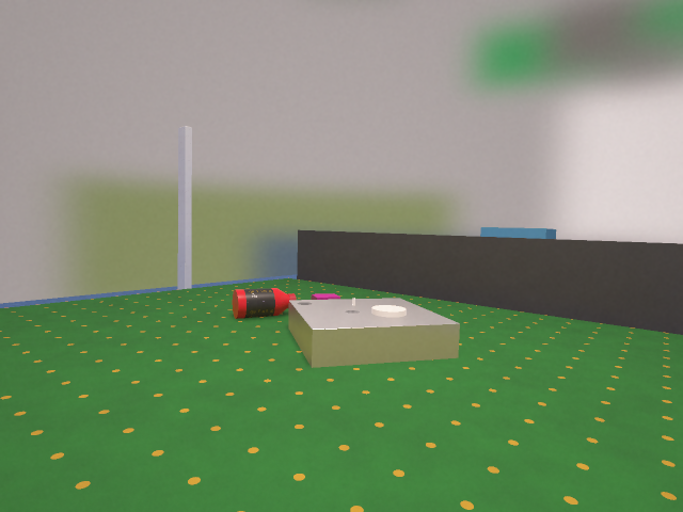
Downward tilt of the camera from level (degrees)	4 deg
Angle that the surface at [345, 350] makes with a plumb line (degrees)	0 deg
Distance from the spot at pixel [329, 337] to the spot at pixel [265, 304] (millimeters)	282 millimetres
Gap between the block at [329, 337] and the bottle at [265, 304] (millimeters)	75 millimetres
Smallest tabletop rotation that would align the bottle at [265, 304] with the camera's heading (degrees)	63 deg
